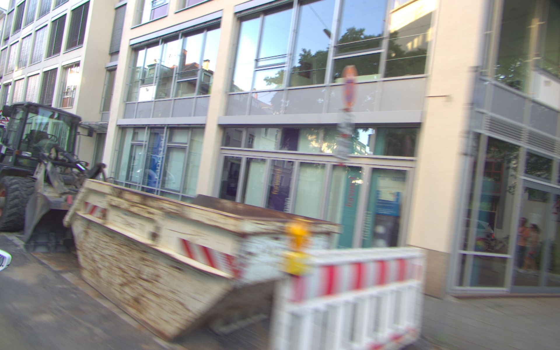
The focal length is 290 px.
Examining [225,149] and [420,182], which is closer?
[420,182]

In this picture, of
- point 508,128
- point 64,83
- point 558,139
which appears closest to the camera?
point 508,128

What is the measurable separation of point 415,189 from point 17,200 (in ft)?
24.6

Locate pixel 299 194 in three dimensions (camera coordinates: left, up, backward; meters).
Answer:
(-0.48, -0.28, -7.37)

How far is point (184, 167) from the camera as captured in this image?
32.0ft

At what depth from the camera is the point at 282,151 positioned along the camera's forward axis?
782 cm

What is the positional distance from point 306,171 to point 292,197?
707 millimetres

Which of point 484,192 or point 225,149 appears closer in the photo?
point 484,192

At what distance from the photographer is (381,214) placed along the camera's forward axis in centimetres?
632

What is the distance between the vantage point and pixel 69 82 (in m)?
16.3

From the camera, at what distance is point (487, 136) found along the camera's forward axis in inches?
221

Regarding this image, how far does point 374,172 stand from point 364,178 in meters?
0.28

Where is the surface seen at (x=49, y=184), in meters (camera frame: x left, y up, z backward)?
(4.47, -0.02, -5.55)

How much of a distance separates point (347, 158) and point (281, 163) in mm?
3445

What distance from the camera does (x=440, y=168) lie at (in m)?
5.34

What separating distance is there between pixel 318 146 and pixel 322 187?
991 mm

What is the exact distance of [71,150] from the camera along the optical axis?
25.3 feet

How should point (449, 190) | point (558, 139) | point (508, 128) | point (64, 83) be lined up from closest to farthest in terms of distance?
point (449, 190) → point (508, 128) → point (558, 139) → point (64, 83)

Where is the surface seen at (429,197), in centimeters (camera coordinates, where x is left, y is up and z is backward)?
(-278, -25, -539)

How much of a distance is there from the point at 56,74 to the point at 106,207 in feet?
62.6

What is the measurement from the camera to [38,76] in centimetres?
1880

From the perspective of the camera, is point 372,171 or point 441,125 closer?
point 441,125

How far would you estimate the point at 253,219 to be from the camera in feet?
14.5
